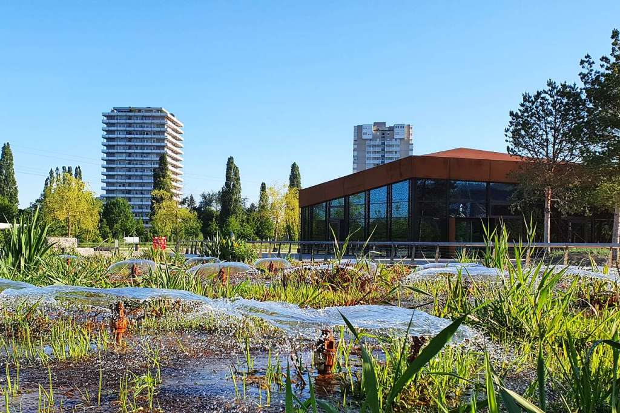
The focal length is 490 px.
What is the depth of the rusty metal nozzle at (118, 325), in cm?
363.1
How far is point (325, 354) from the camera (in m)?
2.875
